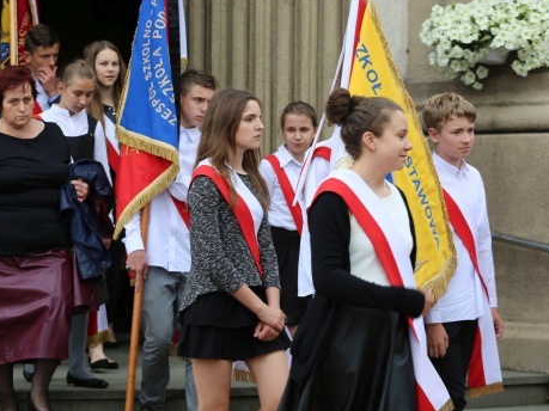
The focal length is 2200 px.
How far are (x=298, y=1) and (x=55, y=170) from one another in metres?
4.58

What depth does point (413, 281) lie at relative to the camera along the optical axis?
26.3ft

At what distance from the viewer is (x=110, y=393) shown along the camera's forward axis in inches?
451

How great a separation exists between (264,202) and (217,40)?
6.04 metres

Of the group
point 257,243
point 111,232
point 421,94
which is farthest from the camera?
point 421,94

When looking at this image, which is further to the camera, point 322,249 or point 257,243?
point 257,243

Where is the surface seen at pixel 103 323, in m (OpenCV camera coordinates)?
(-0.96, 0.66, 12.32)

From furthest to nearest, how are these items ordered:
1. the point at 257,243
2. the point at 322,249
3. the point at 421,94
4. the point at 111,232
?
the point at 421,94
the point at 111,232
the point at 257,243
the point at 322,249

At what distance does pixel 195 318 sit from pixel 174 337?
1841 mm

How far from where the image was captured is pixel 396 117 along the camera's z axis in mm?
8041

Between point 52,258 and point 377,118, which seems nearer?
point 377,118

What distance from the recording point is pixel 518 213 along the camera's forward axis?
44.7 feet

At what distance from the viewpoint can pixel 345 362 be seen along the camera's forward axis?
787 cm

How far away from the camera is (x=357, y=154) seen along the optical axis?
26.7ft

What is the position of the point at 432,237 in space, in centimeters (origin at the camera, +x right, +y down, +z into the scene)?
(71, 14, 995)

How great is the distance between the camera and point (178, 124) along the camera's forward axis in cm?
1137

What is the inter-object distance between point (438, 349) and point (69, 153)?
8.52 ft

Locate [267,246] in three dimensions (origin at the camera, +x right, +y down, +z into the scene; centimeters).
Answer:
(-3, 18, 963)

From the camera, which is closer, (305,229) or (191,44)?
(305,229)

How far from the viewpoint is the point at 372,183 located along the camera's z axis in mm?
8051

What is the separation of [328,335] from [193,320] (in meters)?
1.51

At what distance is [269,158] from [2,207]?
151 centimetres

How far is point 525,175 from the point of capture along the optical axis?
1363 centimetres
